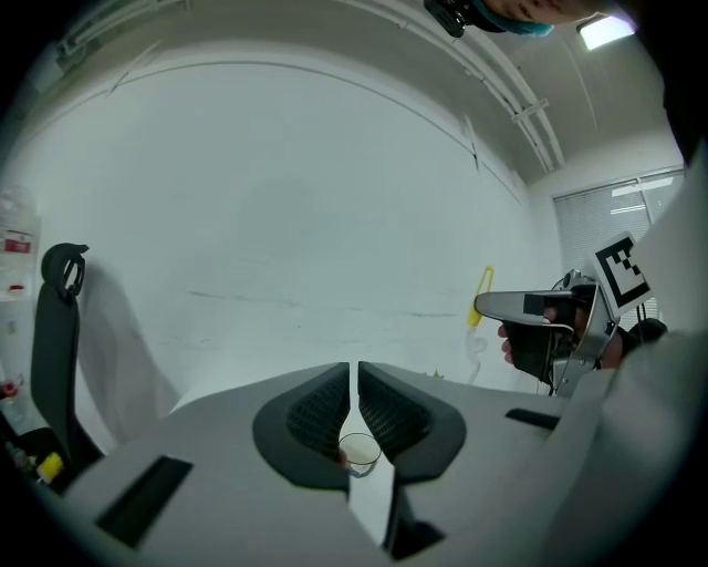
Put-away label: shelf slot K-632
If you stretched a string from the point at (x=368, y=310) straight to the point located at (x=475, y=316), how long would it be? 15.9 inches.
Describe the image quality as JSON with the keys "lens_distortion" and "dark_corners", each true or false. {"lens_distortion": true, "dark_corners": true}
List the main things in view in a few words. gripper jaws, white wall, black-and-white marker, hand, window blinds, ceiling pipes
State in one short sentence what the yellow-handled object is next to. The yellow-handled object is next to the handheld device on the right.
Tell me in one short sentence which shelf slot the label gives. The label gives shelf slot K-632.
